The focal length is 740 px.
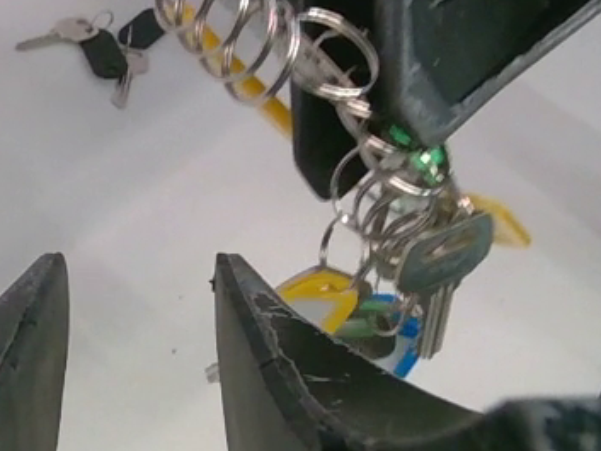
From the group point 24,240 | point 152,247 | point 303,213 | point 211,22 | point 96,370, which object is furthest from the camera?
point 303,213

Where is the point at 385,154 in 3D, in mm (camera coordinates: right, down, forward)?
(16, -14, 153)

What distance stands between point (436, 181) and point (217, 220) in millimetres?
233

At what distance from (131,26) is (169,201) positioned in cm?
13.7

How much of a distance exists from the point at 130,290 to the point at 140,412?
59 millimetres

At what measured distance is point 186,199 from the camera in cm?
37.9

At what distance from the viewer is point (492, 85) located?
6.46 inches

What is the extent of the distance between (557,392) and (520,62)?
0.26m

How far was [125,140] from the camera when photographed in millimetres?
389

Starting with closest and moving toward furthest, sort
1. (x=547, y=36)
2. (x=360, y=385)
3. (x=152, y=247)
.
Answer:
(x=360, y=385) → (x=547, y=36) → (x=152, y=247)

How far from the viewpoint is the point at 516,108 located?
1.734 ft

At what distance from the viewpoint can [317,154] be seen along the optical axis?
16.2 cm

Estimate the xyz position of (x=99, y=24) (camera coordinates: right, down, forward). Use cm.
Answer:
(-12.5, -12.6, 44.1)

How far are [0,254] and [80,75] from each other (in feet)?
0.44

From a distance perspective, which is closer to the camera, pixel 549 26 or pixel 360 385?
pixel 360 385

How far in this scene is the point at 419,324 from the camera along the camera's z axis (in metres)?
0.19

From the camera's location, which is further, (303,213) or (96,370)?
(303,213)

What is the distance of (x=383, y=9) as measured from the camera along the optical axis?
0.16m

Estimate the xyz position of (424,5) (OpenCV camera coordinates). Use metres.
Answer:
(0.025, -0.046, 0.160)

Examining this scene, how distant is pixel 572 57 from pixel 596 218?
0.17 meters

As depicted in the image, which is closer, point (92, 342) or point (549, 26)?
point (549, 26)

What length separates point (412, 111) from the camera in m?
0.15

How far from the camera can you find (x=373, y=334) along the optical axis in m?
0.19
